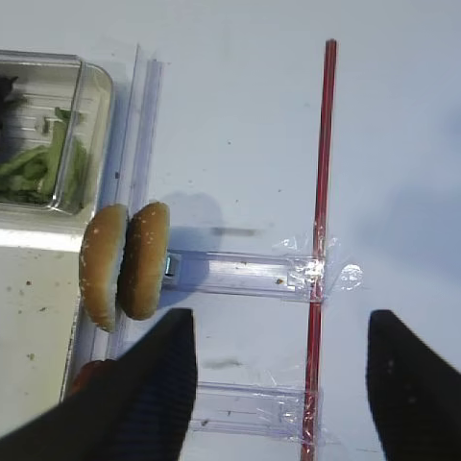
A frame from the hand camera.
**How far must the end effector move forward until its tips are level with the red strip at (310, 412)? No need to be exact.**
Approximately 0.20 m.

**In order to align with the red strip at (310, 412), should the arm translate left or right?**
That's right.

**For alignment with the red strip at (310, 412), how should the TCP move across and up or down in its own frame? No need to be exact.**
Shift 0.02 m to the right and 0.21 m down.

